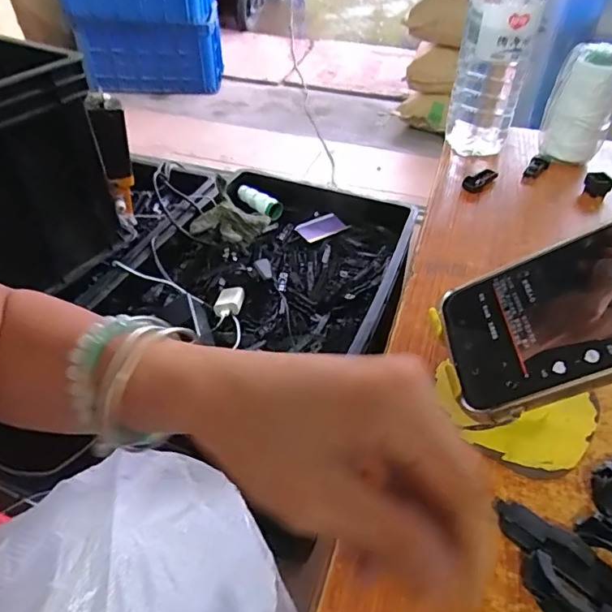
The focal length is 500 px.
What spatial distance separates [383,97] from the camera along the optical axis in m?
2.130

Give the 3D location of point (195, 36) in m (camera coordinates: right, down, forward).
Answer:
(-0.464, -1.134, 2.044)

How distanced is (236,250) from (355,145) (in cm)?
106.2

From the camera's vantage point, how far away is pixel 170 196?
3.369ft

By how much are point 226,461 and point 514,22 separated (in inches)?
17.94

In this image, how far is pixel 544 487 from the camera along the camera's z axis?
26.0 cm

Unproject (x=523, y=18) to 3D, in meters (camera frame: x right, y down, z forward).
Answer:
(0.197, -0.262, 0.421)

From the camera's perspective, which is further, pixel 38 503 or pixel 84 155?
pixel 84 155

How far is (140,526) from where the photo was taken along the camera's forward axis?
341 millimetres

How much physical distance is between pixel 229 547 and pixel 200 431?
17.9 cm

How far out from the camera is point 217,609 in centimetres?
34.3

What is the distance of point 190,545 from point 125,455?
71 mm

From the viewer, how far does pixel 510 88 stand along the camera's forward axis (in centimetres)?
47.3

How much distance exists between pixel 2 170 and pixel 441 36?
5.765 ft

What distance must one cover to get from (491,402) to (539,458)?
0.065 metres

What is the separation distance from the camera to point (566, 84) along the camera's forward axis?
48.0cm

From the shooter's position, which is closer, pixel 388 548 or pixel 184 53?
pixel 388 548

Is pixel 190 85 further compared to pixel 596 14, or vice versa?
pixel 190 85

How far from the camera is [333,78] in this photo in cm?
232.7

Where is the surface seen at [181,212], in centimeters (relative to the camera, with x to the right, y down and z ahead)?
(-24.6, -18.8, 99.1)

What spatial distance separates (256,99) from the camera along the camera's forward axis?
2156mm

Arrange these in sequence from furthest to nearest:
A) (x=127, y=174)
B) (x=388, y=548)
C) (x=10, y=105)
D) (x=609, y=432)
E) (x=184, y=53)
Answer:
1. (x=184, y=53)
2. (x=127, y=174)
3. (x=10, y=105)
4. (x=609, y=432)
5. (x=388, y=548)

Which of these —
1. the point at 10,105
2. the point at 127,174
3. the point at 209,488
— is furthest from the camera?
the point at 127,174
